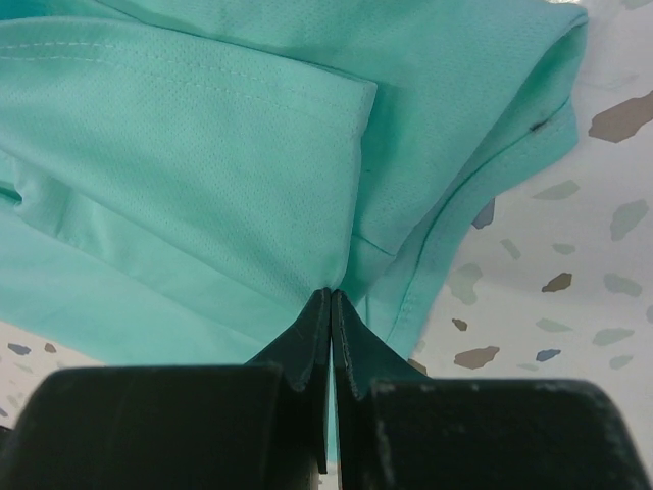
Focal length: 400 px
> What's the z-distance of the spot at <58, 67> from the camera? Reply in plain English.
Estimated at 0.14 m.
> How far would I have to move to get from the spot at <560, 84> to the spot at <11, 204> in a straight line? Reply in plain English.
~0.24 m
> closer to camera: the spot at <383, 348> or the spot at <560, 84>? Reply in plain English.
The spot at <383, 348> is closer to the camera.
